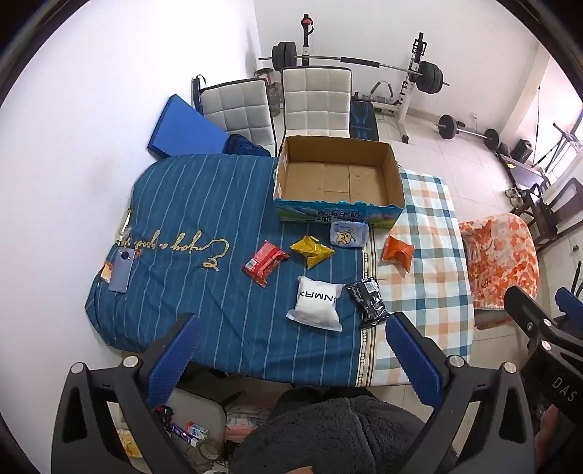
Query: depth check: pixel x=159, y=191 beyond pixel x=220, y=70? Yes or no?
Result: No.
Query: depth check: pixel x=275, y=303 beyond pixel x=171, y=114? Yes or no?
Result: No.
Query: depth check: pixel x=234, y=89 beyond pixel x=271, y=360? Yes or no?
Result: Yes.
